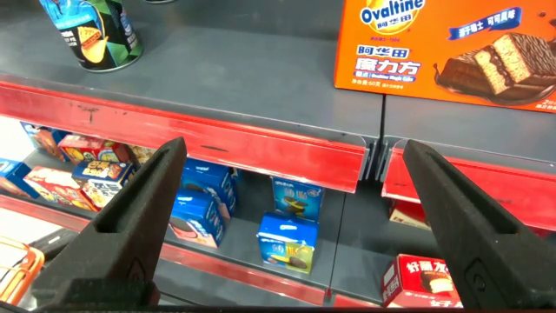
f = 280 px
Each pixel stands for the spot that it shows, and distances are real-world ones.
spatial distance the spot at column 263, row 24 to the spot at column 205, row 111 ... 16.4cm
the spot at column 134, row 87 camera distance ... 27.9cm
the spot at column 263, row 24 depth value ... 35.1cm
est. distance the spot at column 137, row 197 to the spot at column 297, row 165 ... 16.6cm
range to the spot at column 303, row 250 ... 48.8cm
